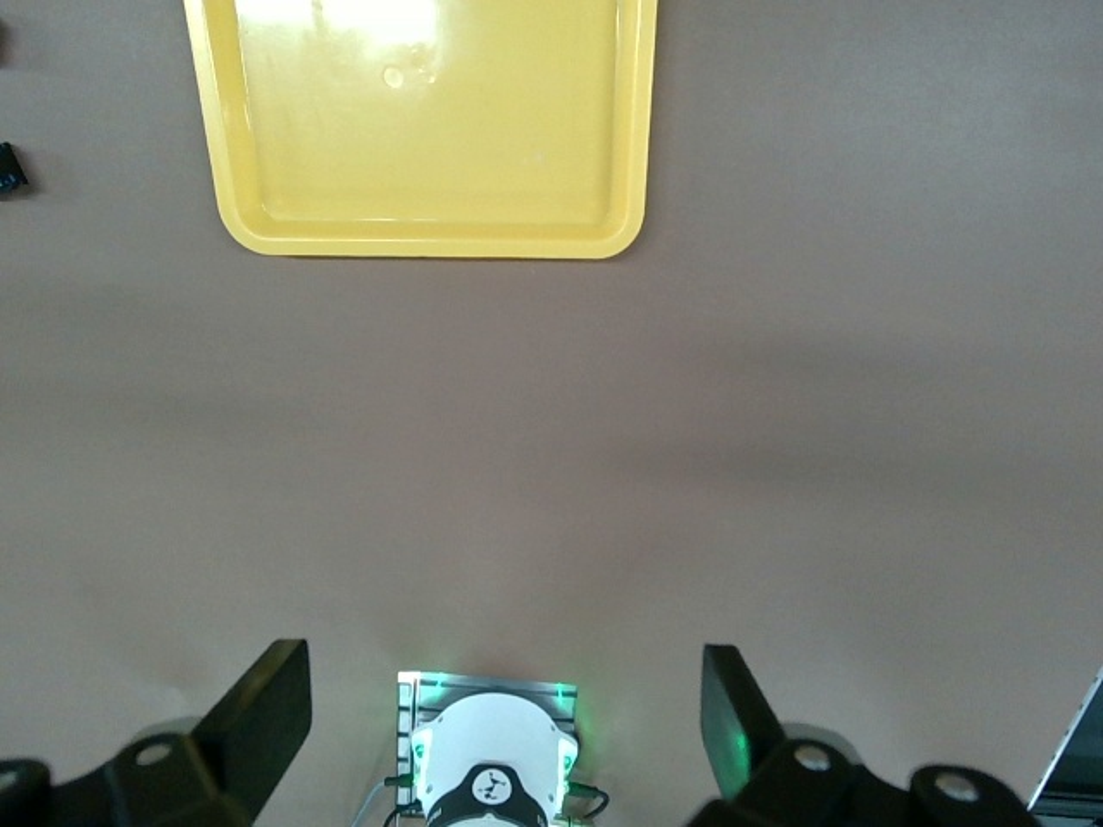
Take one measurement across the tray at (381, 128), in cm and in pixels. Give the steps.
Physical span ≈ 33.3 cm
Edges: (205, 129), (648, 129)
Apparent span = 648 - 205 = 443 px
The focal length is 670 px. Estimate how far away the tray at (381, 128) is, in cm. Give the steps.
Depth = focal length × physical span / apparent span = 670 × 33.3 / 443 = 50.4 cm
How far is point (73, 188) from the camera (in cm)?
53.7
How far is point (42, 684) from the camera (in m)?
0.729
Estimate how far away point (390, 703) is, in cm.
74.2
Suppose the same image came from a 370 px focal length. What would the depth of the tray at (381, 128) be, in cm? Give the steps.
Depth = focal length × physical span / apparent span = 370 × 33.3 / 443 = 27.8 cm
